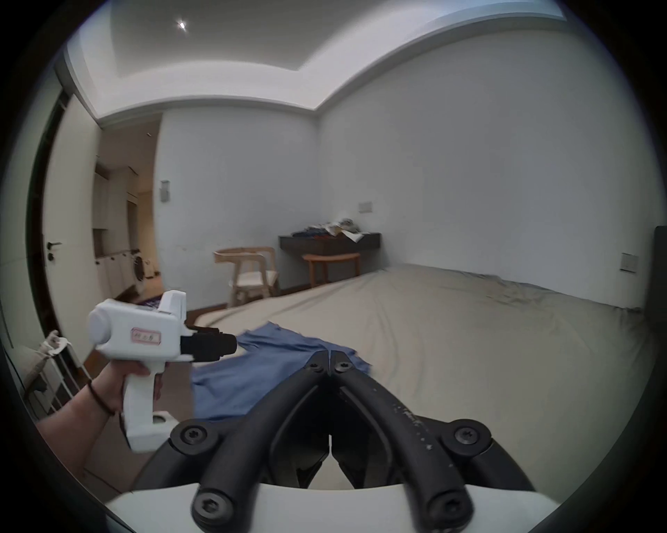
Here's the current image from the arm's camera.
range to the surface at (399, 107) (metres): 1.27
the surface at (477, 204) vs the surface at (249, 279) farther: surface at (249, 279)
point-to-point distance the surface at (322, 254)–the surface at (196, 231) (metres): 1.27
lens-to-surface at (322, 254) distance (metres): 1.48
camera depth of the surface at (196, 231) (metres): 1.58
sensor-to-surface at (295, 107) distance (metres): 1.90
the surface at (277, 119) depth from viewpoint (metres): 1.87
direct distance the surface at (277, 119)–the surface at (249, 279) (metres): 1.90
